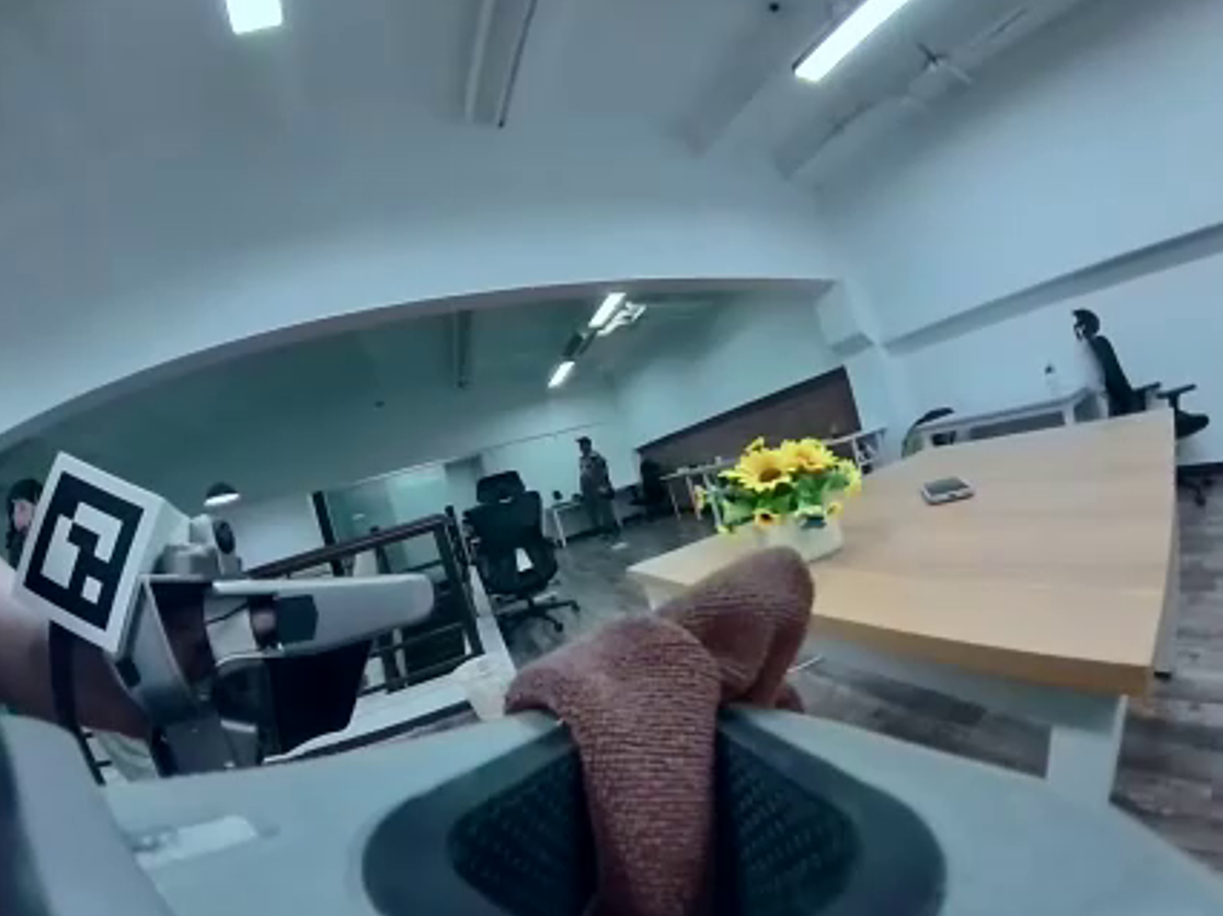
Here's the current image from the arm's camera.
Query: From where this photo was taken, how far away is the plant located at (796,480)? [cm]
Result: 55.2cm from the camera.
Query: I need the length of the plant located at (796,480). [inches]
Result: 8.1in or so.
